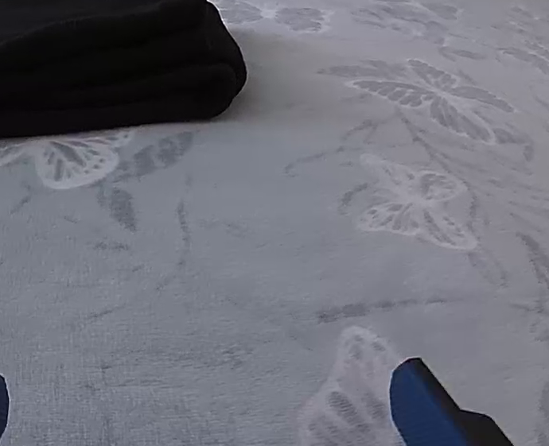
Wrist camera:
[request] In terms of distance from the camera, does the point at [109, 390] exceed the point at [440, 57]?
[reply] Nope.
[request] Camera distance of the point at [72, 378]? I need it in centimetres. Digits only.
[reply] 13.9
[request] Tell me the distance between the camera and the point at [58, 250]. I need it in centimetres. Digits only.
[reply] 18.1
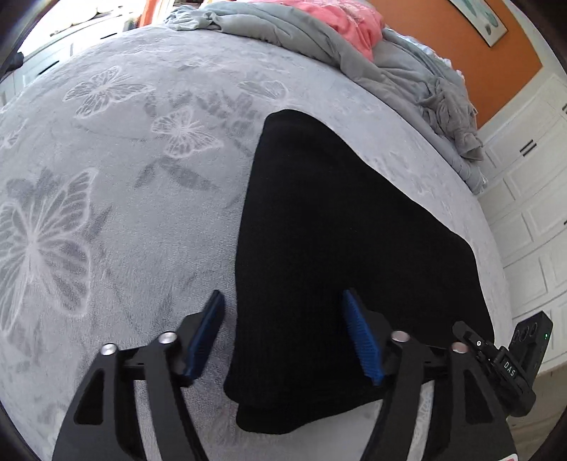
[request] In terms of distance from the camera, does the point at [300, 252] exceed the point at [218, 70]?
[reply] Nope.
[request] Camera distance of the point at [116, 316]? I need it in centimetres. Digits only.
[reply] 9.1
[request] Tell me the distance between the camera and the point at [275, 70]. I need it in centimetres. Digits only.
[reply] 34.0
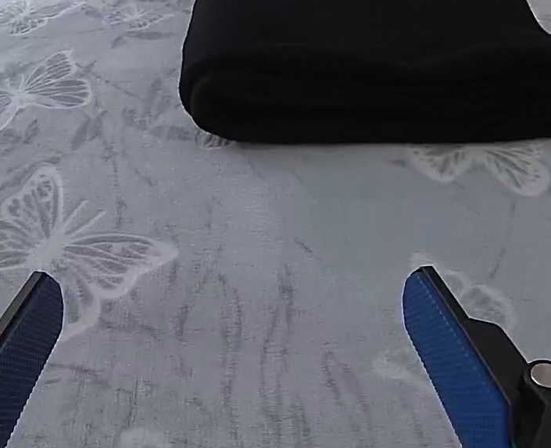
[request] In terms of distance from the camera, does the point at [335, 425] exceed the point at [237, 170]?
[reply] Nope.
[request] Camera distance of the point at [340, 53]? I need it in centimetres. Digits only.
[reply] 27.3
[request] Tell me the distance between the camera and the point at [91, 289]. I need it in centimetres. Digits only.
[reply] 21.4
